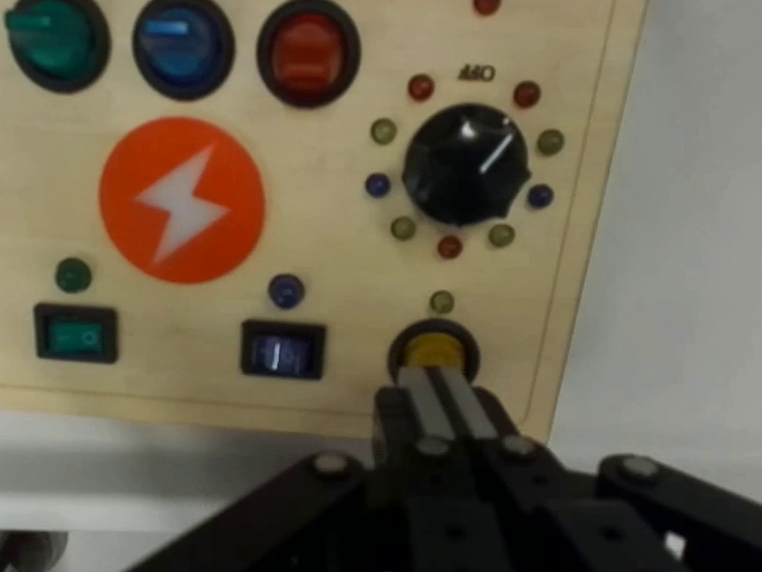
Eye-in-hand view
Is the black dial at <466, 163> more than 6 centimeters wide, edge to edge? No
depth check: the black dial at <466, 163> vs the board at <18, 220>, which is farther The board
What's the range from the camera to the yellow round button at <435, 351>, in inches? 7 inches
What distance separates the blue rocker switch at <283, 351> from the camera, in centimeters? 17 centimeters
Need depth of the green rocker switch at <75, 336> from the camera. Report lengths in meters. 0.18 meters
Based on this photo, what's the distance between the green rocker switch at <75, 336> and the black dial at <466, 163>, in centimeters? 10 centimeters
